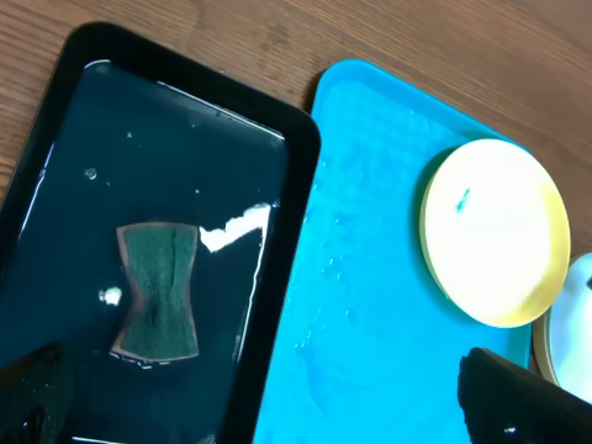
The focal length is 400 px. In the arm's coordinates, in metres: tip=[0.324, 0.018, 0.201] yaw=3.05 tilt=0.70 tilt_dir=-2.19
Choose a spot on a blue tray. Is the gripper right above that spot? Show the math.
Blue tray: at (376, 338)
Where the gripper would land: (154, 307)
Offset right in the picture ~ 0.195 m
Offset up in the picture ~ -0.031 m
Picture right, in the arm's axes = (cos(yaw), sin(yaw)) = (cos(3.05), sin(3.05)) = (-0.996, 0.091)
Picture up, in the arm's axes = (-sin(yaw), cos(yaw)) = (-0.091, -0.996)
Move = offset right * picture right + offset up * picture up = 0.195 * (-0.996, 0.091) + (-0.031) * (-0.091, -0.996) = (-0.191, 0.049) m
Target = tip + move = (0.324, 0.018) + (-0.191, 0.049) = (0.133, 0.067) m
Length of the move = sqrt((-0.191)**2 + 0.049**2) = 0.197 m
Lined up (within 0.02 m)? 0.197 >= 0.02, so no
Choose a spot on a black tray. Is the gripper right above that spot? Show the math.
Black tray: at (99, 41)
Where the gripper would land: (154, 307)
Offset right in the picture ~ -0.045 m
Offset up in the picture ~ 0.174 m
Picture right, in the arm's axes = (cos(yaw), sin(yaw)) = (cos(3.05), sin(3.05)) = (-0.996, 0.091)
Picture up, in the arm's axes = (-sin(yaw), cos(yaw)) = (-0.091, -0.996)
Move = offset right * picture right + offset up * picture up = -0.045 * (-0.996, 0.091) + 0.174 * (-0.091, -0.996) = (0.029, -0.177) m
Target = tip + move = (0.324, 0.018) + (0.029, -0.177) = (0.353, -0.159) m
Length of the move = sqrt(0.029**2 + (-0.177)**2) = 0.179 m
Lined up (within 0.02 m)? 0.179 >= 0.02, so no
